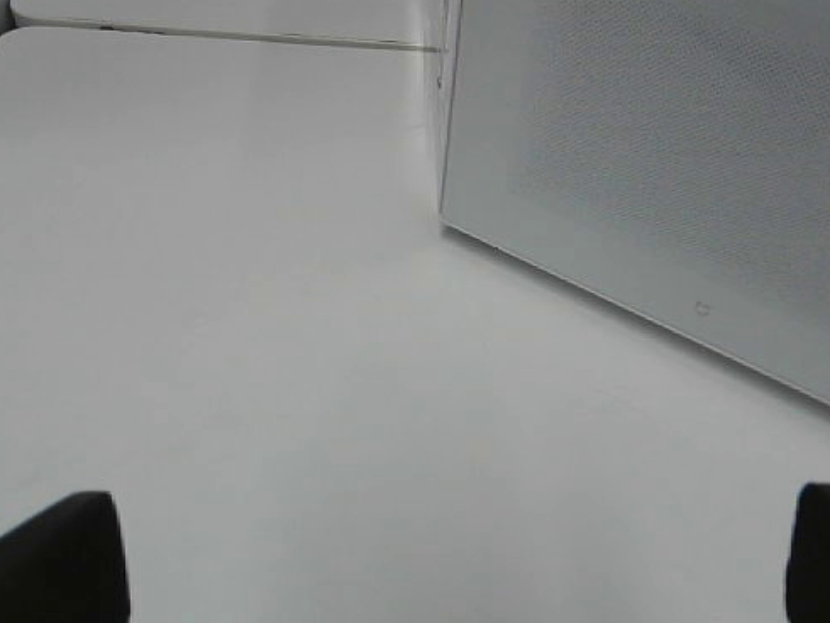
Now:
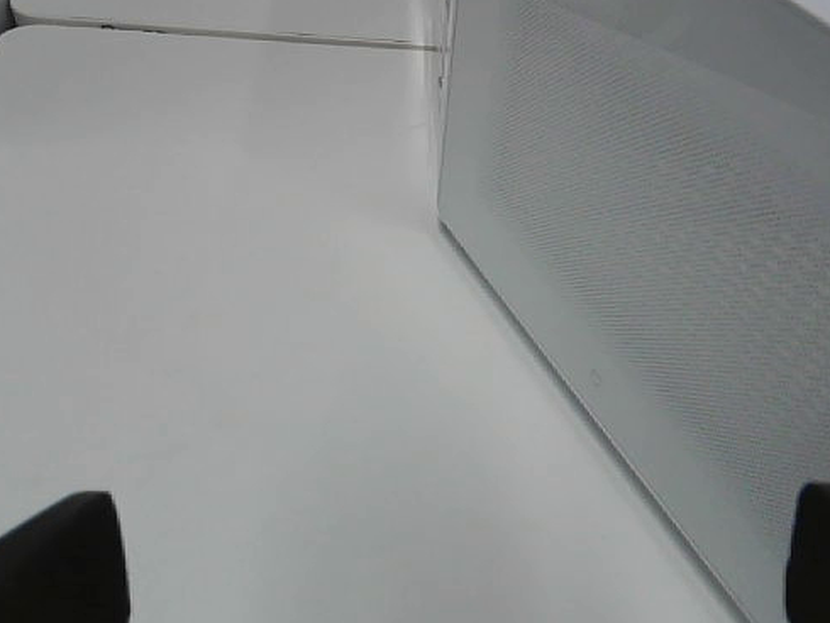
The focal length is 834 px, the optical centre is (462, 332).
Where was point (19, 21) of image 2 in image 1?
[19, 22]
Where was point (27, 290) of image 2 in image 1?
[26, 291]
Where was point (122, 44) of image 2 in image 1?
[121, 45]
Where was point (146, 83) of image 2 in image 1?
[145, 84]
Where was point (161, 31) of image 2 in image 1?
[160, 32]
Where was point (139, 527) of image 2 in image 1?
[138, 527]
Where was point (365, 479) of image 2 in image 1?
[362, 480]
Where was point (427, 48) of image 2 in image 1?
[426, 49]
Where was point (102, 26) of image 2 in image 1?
[101, 27]
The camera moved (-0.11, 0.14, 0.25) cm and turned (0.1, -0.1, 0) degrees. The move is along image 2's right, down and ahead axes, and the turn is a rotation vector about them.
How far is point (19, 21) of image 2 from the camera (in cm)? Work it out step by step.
In image 1: (19, 22)
Lens distortion: small
With the camera's turn undone = (19, 22) rotated by (-0.1, 0.1, 0) degrees = (21, 24)
Parallax in y = 24 − 21 = 3 px, too small to triangulate
Estimated depth ≈ 67.7 cm
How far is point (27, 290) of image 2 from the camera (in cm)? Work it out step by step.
In image 1: (26, 291)
Lens distortion: small
With the camera's turn undone = (26, 291) rotated by (-0.1, 0.1, 0) degrees = (28, 292)
Parallax in y = 292 − 290 = 2 px, too small to triangulate
Estimated depth ≈ 48.0 cm
